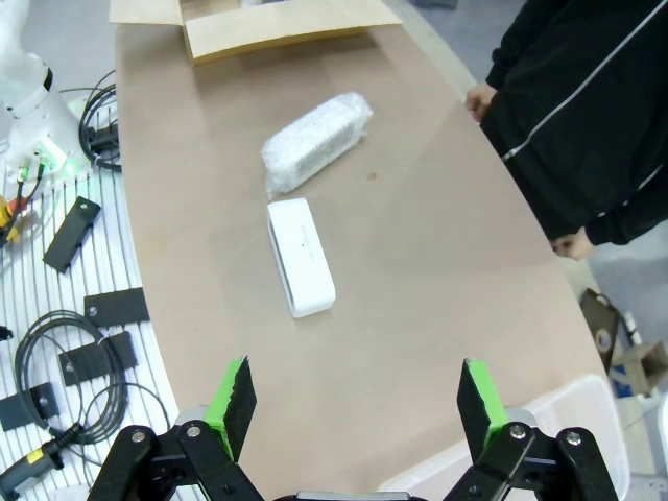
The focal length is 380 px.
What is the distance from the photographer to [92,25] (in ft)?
5.929

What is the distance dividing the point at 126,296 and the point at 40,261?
9.04 inches

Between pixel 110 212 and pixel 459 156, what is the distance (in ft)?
2.120

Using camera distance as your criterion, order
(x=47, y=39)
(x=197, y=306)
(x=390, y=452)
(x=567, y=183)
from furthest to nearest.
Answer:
1. (x=47, y=39)
2. (x=567, y=183)
3. (x=197, y=306)
4. (x=390, y=452)

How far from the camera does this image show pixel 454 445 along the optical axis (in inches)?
16.89

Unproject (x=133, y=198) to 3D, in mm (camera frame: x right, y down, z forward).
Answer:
(-293, -87, 497)

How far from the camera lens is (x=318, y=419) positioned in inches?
16.77

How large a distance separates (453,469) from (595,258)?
1.772 meters

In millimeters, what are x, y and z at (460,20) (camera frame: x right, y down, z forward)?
(871, -1629, 2139)

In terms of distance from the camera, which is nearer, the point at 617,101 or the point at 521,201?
the point at 617,101

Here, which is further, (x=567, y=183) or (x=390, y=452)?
(x=567, y=183)

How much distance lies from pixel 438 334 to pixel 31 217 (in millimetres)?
801

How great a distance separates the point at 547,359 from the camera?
0.485m

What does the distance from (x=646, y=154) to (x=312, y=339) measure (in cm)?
58.5

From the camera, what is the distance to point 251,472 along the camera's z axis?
39.3cm

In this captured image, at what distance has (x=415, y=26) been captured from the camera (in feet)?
6.609

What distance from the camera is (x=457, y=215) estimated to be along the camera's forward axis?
1.800 feet

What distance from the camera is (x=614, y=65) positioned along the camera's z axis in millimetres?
400

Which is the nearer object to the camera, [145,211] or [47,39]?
[145,211]

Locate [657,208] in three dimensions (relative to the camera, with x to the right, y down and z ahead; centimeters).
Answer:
(55.4, -8.6, 47.5)

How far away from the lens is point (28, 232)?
0.599m

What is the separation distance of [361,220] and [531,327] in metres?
0.297

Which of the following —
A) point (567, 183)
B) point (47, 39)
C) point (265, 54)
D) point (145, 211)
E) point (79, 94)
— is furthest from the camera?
point (47, 39)
